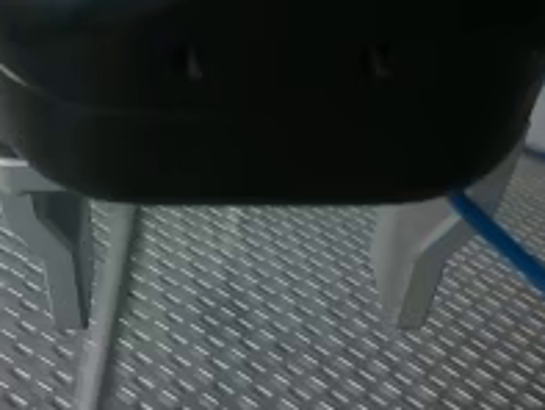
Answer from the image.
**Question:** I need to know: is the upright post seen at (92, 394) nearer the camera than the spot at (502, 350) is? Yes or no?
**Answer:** Yes

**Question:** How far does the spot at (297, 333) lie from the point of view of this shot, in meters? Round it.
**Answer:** 0.47 meters

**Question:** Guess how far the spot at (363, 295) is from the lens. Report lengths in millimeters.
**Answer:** 532 millimeters

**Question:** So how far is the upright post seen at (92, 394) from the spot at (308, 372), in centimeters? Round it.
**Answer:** 16 centimeters

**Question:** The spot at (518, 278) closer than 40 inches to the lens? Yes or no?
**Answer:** Yes

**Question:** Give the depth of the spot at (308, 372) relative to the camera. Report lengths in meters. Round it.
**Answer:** 0.44 meters

